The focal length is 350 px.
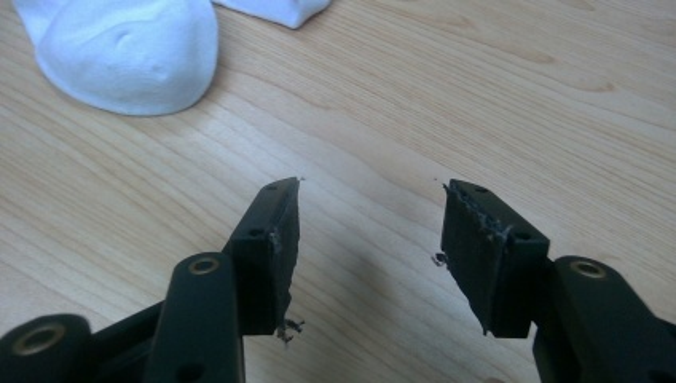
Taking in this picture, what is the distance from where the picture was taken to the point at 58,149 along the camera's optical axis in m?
0.141

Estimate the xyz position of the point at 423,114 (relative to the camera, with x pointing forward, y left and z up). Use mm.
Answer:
(166, -41, 37)

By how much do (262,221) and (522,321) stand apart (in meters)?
0.061

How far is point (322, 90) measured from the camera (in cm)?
16.7

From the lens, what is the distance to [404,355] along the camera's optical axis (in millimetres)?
122

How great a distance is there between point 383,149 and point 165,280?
10.2cm

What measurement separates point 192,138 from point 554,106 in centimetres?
17.6

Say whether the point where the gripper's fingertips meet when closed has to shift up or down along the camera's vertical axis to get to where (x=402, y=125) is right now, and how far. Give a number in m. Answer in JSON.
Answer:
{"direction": "up", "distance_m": 0.037}

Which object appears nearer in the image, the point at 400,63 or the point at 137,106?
the point at 137,106

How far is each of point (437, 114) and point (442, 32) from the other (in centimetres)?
5.6

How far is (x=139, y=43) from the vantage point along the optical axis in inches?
5.55

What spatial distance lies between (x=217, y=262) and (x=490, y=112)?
151mm

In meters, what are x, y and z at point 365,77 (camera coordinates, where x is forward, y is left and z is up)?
(0.172, -0.014, 0.056)

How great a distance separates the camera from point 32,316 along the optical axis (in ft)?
0.379

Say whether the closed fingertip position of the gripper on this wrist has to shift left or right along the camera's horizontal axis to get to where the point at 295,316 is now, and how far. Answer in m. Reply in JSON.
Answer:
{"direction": "left", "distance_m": 0.024}

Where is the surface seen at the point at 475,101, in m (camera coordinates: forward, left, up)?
(0.172, -0.069, 0.045)

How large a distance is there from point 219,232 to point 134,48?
0.272 feet

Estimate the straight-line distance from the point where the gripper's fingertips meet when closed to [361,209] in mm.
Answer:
31

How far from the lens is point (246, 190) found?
0.142 meters

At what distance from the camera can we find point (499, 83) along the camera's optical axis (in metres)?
0.178

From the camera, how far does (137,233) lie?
0.428 ft

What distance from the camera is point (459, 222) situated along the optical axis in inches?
3.50

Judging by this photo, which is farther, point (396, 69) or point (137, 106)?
point (396, 69)

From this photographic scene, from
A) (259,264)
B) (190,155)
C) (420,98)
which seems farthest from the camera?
(420,98)

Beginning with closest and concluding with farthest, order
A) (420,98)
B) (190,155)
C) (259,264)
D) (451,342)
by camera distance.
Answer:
(259,264)
(451,342)
(190,155)
(420,98)

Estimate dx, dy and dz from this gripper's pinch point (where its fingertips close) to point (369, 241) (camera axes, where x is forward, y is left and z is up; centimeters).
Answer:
(2.5, -0.4, -1.4)

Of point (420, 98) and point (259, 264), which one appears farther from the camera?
point (420, 98)
